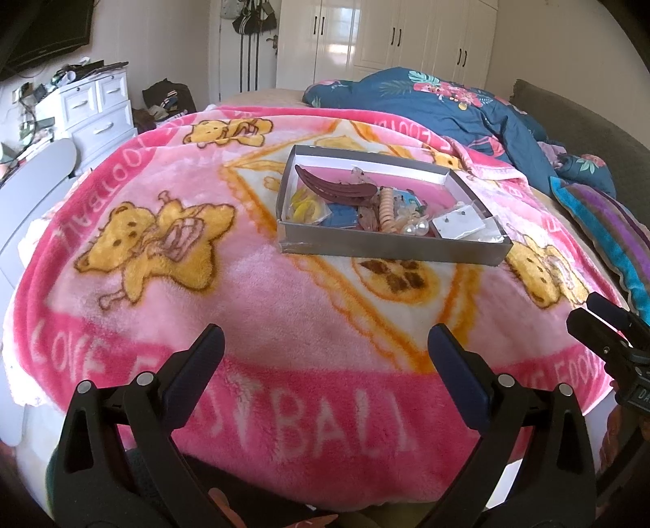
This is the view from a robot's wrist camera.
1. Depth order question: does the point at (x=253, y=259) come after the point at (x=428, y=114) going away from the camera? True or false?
False
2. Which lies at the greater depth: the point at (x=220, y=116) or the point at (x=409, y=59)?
The point at (x=409, y=59)
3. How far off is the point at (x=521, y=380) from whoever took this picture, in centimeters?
Approx. 16.3 cm
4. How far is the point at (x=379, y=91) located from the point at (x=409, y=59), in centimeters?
Approx. 216.4 cm
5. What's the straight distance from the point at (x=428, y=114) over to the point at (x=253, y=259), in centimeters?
Approx. 62.6 cm
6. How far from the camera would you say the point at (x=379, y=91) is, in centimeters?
Approx. 63.0 cm
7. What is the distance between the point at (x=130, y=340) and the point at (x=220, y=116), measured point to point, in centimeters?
Approx. 61.4 cm
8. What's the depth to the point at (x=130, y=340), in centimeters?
Approx. 16.0 cm
